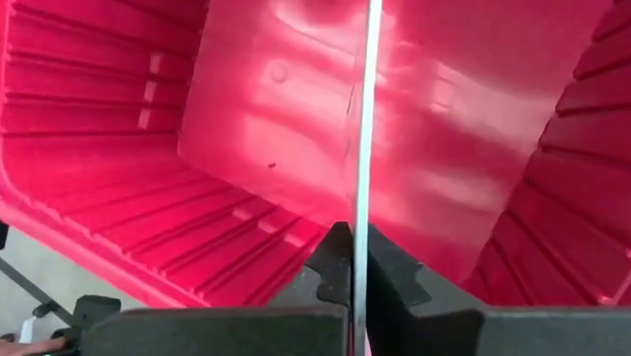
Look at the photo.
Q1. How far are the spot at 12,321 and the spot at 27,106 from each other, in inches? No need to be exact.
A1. about 88 inches

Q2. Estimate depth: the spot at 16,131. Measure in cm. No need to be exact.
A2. about 26 centimeters

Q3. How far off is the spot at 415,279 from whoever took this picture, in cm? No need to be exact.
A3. about 7 centimeters

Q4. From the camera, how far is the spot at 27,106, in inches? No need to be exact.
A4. about 10 inches

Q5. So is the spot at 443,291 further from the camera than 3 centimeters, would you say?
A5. yep

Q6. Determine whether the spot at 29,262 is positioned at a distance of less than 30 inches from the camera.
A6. nope

